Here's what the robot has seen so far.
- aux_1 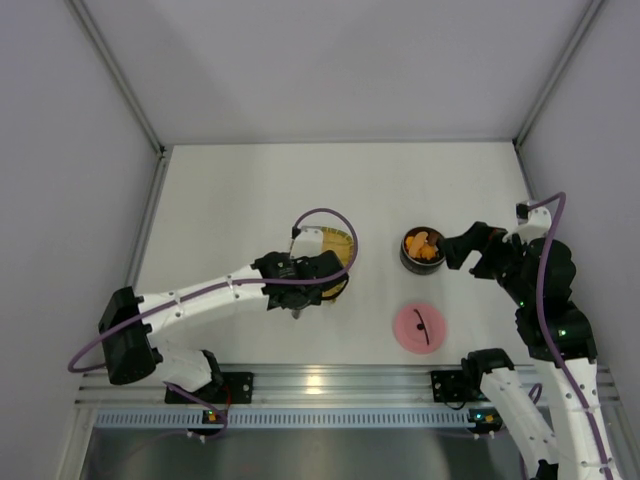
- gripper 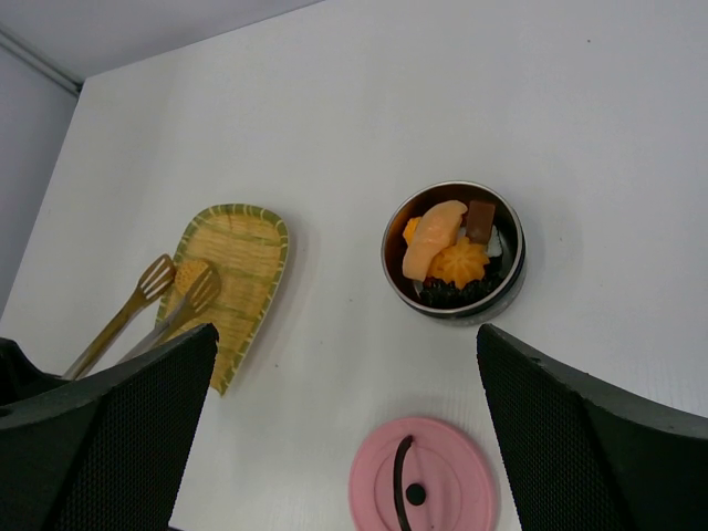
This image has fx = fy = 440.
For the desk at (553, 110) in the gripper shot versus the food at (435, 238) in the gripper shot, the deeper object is the desk.
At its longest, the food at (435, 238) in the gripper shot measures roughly 7.5 centimeters.
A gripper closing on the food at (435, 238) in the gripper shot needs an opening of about 3.0 centimeters.
